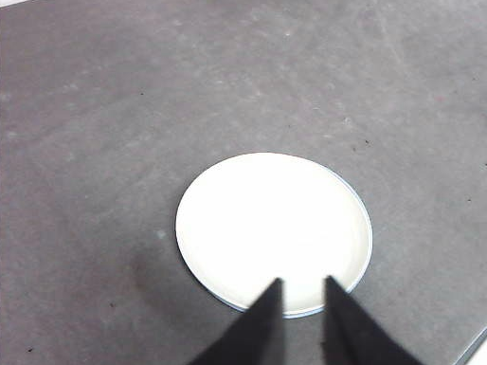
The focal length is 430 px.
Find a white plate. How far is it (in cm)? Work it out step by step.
Pixel: (264, 216)
Edge pixels: (176, 219), (372, 247)
Size in the image = sqrt((372 - 176)**2 + (247 - 219)**2) = 198 px
True size ~ 21.4 cm
Distance = focal length * true size / size in the image = 430 * 21.4 / 198 = 46.5 cm
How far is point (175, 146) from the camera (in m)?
0.54
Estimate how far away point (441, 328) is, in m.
0.44
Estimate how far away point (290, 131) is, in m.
0.58
